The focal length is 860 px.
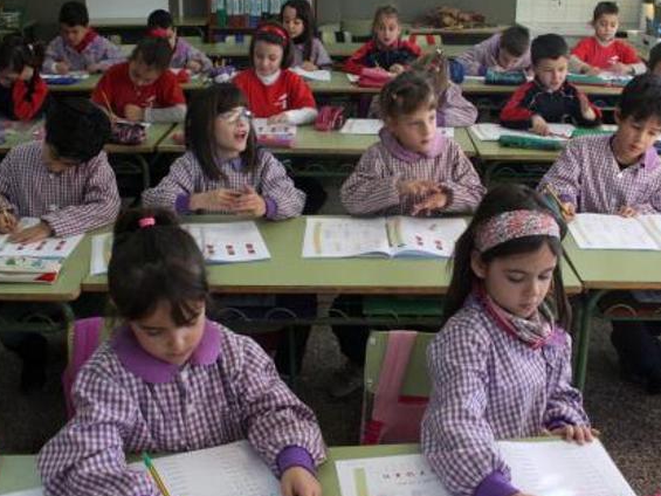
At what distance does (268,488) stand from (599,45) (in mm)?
5397

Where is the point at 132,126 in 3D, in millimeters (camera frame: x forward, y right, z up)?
(3755, -870, 533)

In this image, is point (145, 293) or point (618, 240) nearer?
point (145, 293)

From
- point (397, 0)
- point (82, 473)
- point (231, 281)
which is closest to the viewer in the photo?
point (82, 473)

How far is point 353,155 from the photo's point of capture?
3.72 m

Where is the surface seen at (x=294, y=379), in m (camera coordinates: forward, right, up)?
(2.69, -0.11, -0.41)

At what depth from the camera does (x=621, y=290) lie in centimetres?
252

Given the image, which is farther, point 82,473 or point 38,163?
point 38,163

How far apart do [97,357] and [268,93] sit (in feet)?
9.78

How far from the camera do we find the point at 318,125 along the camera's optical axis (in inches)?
158

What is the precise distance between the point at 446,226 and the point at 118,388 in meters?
1.41

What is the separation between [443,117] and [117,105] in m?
1.66

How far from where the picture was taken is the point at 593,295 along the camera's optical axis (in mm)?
2387

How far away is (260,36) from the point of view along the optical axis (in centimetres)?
437

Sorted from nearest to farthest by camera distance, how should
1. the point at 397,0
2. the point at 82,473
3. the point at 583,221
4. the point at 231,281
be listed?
the point at 82,473
the point at 231,281
the point at 583,221
the point at 397,0

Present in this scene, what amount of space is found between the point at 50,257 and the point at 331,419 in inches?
41.3

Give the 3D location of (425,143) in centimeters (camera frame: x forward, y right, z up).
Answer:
(280, 31, 34)

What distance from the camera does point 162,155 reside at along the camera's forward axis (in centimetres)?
386

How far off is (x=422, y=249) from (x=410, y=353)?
68 cm

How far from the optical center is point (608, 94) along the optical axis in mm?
4960

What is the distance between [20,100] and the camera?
13.4 feet

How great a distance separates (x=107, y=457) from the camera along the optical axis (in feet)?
4.54

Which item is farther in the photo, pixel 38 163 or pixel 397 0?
pixel 397 0
